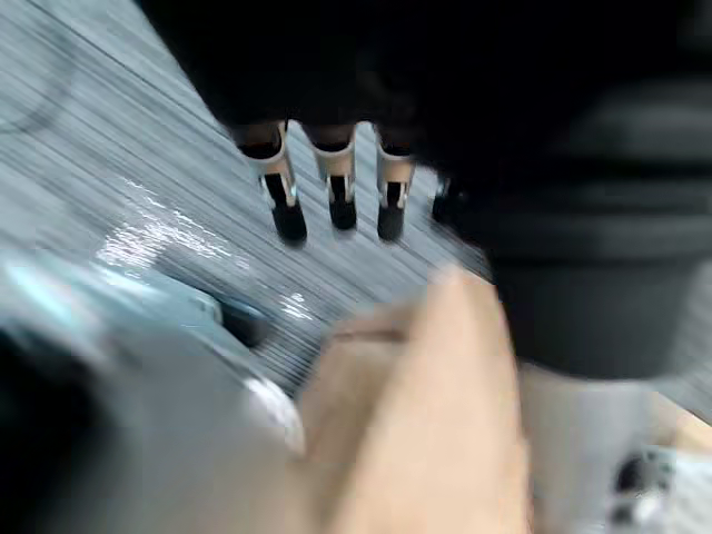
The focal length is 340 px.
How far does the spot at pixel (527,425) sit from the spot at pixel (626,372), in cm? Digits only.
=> 3.3
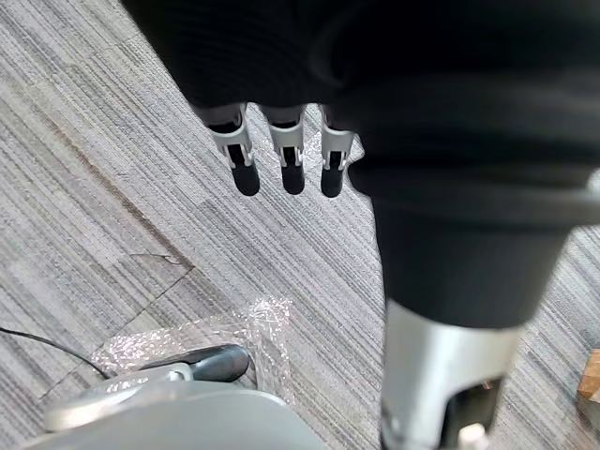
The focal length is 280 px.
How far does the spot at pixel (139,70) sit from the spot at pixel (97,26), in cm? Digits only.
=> 12.8
